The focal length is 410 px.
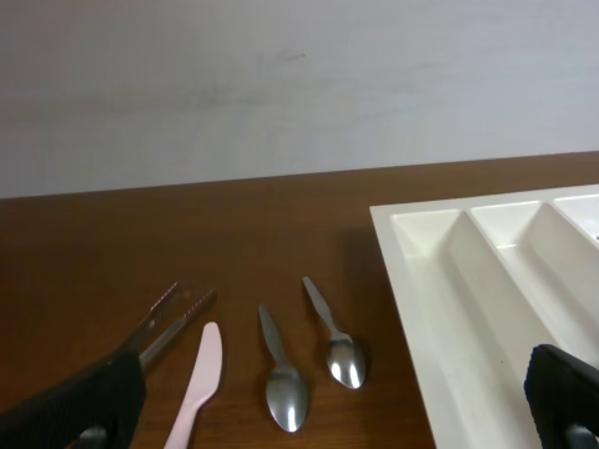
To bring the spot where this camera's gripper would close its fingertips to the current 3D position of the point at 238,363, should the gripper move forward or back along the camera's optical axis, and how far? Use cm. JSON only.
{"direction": "forward", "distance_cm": 22.6}

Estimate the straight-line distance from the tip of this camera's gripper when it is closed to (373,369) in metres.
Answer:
0.220

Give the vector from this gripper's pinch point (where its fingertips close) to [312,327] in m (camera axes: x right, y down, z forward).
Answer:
(0.004, 0.053, 0.248)

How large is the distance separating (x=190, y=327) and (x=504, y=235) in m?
0.314

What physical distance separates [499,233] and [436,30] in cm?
29.6

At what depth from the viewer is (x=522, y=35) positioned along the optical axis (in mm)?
514

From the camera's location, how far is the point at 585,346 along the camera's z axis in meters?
0.285

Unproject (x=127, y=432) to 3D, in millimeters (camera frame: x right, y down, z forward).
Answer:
(-38, 46, 93)

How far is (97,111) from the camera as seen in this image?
0.591m

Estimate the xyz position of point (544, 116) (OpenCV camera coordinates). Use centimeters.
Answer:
(36.1, -15.9, 56.2)

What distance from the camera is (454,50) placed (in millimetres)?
529

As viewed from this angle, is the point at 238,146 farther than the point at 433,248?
Yes

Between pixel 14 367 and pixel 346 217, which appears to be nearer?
pixel 14 367

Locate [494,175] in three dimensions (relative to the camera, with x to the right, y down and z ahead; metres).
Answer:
(0.275, -0.069, 0.546)

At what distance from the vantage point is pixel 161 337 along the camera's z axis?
0.356 meters

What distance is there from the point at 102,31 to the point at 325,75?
290 mm

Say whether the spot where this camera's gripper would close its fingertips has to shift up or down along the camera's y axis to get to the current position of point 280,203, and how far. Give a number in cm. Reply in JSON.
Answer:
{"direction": "up", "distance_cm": 6.1}

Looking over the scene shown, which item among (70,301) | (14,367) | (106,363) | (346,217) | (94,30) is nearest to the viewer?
(106,363)

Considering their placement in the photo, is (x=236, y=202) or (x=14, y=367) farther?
(x=236, y=202)

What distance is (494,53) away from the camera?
52.6 centimetres

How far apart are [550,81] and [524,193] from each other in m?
0.259

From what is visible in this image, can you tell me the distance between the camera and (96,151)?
61.9cm

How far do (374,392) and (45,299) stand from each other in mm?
339

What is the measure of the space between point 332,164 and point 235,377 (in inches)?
14.97

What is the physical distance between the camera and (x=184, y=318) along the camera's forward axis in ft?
1.221

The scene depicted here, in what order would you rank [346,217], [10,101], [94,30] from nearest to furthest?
[346,217]
[94,30]
[10,101]

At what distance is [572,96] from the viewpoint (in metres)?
0.546
